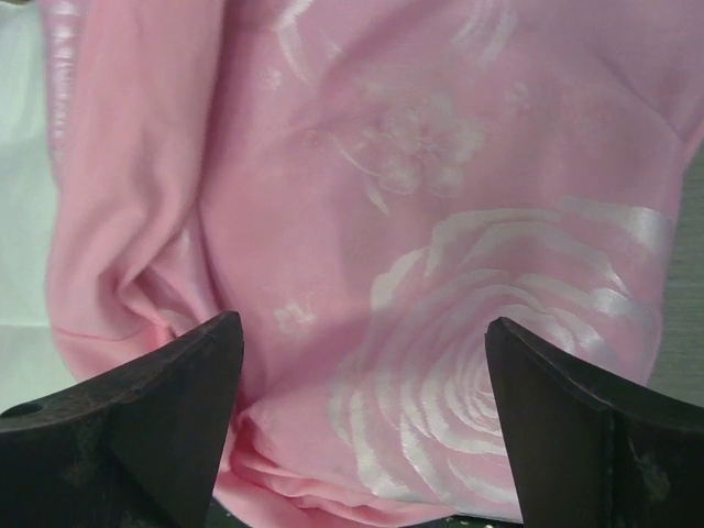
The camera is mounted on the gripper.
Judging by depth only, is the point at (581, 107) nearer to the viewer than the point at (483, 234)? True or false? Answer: True
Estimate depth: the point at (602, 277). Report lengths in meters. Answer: 0.169 metres
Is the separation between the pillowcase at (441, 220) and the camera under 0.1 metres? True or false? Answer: False
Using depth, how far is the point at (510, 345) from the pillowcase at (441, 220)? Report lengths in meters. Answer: 0.086 metres
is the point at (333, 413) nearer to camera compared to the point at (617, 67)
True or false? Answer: False
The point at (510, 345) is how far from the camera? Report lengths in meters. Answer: 0.122 metres
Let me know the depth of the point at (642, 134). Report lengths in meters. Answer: 0.157 metres
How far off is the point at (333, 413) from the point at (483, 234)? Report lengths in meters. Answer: 0.105 metres
